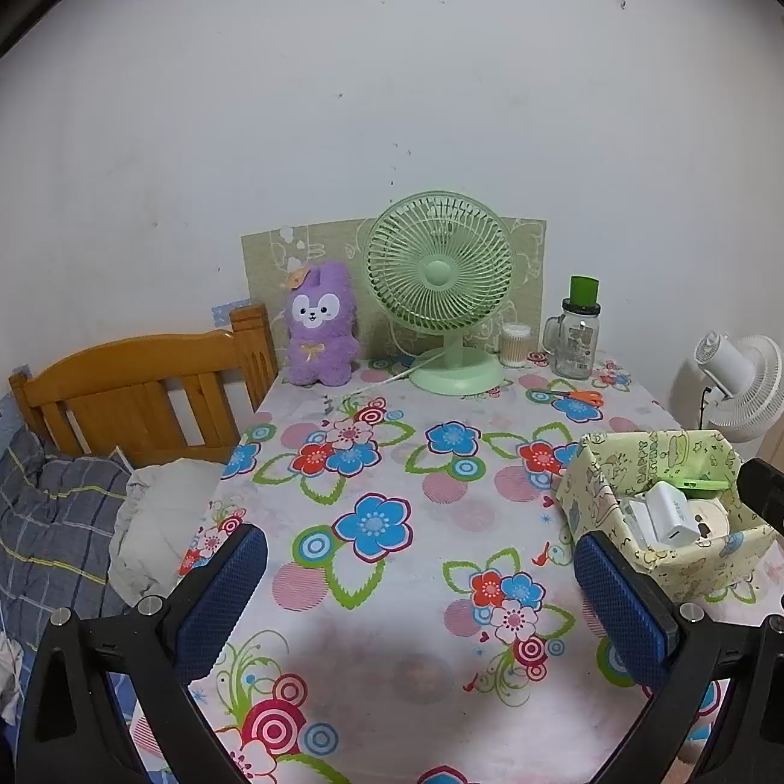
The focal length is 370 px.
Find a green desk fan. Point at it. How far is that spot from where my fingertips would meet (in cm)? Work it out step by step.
Where the fingertips would meet: pixel (417, 518), depth: about 13.1 cm
Green desk fan: pixel (439, 262), depth: about 45.5 cm
Ahead = object depth - fingertip depth = 45.5 - 13.1 = 32.4 cm
Right of the fingertips: about 2.8 cm
Down from the fingertips: about -24.3 cm
Distance = sqrt(ahead^2 + right^2 + down^2) = sqrt(32.4^2 + 2.8^2 + (-24.3)^2) = 40.6 cm
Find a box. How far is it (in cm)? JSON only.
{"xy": [623, 464], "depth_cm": 34.6}
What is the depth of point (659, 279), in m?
0.690
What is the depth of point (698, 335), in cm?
77.0
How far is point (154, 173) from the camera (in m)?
0.480
